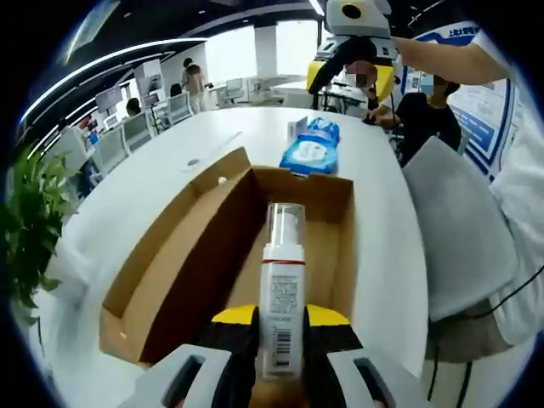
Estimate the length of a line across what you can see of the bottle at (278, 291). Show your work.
True span ≈ 2.6 cm
Endpoints: (259, 291), (304, 292)
Apparent span = √((304 - 259)² + (292 - 291)²) = 45 px
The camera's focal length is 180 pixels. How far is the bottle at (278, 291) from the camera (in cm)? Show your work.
Distance from the camera = focal length · true span / apparent span = 180 · 2.6 / 45 = 10.4 cm
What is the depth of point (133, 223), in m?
0.32
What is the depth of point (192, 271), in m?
0.17
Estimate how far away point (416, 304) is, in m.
0.19
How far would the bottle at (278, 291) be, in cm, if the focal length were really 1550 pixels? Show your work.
Distance from the camera = focal length · true span / apparent span = 1550 · 2.6 / 45 = 89.6 cm
